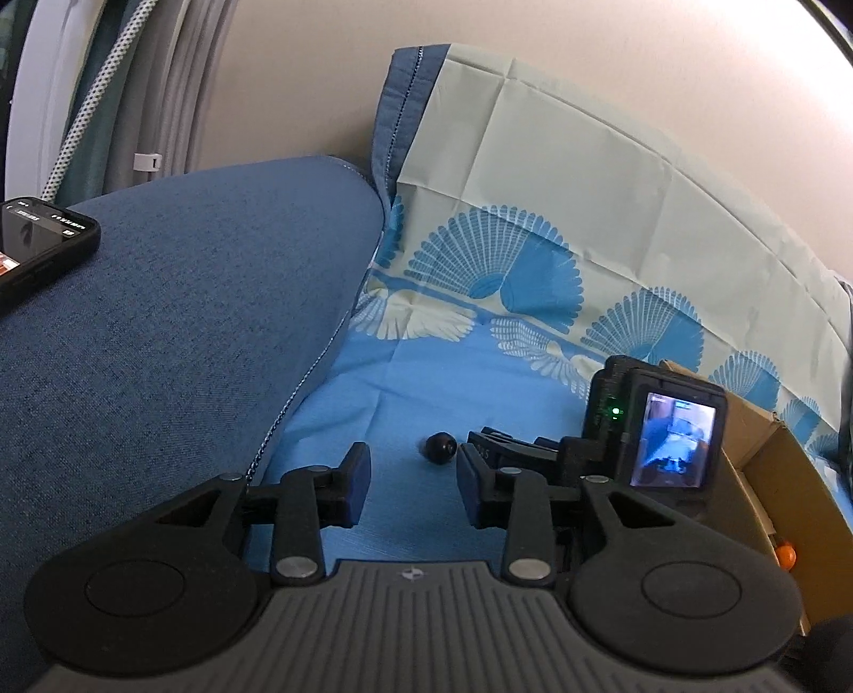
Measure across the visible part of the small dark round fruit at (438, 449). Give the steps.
Physical size: about 2.8 cm
Edges: (429, 459), (452, 436)
Size in the image = sqrt((452 - 429)^2 + (459 - 436)^2) = 33 px
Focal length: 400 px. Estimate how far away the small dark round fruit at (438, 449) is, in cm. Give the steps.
Distance = focal length * physical size / size in the image = 400 * 2.8 / 33 = 33.9 cm
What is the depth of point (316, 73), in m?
0.62
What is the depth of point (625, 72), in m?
0.54
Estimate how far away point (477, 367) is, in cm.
47.6
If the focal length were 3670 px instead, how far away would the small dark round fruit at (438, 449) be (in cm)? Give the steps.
Distance = focal length * physical size / size in the image = 3670 * 2.8 / 33 = 311.4 cm
